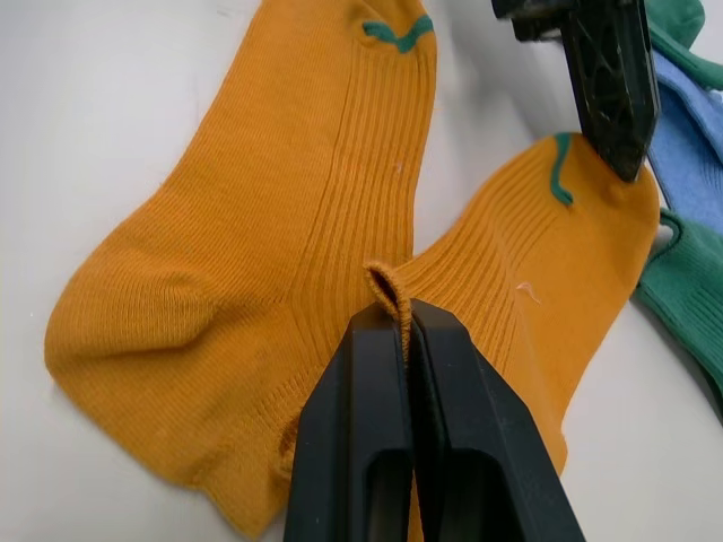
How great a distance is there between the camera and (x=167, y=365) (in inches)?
4.09

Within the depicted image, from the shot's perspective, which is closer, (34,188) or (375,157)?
(34,188)

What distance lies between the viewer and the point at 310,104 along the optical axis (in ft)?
0.507

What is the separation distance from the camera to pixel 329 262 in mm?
130

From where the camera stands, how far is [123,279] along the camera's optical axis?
0.335ft

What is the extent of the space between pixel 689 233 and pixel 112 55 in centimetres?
24.2

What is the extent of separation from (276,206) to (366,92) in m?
0.066

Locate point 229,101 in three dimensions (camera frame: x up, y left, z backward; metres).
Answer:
(0.054, 0.043, -0.142)

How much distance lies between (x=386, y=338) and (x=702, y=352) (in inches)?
7.18

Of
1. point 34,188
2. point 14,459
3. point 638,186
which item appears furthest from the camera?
point 638,186

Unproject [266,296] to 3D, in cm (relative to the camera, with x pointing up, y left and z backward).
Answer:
(-0.7, 2.6, -12.0)

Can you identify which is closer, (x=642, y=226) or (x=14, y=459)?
(x=14, y=459)

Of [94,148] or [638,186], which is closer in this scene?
[94,148]

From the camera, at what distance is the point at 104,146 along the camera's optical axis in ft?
0.404

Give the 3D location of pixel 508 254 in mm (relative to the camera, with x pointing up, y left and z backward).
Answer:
(5, -53, -159)

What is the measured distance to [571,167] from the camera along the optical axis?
7.58 inches

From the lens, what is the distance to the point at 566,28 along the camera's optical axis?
0.588 ft

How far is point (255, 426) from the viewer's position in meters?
0.106

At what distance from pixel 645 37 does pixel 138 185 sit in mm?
190

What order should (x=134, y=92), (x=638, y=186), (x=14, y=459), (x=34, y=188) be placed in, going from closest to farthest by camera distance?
(x=14, y=459)
(x=34, y=188)
(x=134, y=92)
(x=638, y=186)

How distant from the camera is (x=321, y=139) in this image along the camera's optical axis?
151mm

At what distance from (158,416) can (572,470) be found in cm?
13.0

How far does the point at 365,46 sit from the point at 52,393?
0.521ft
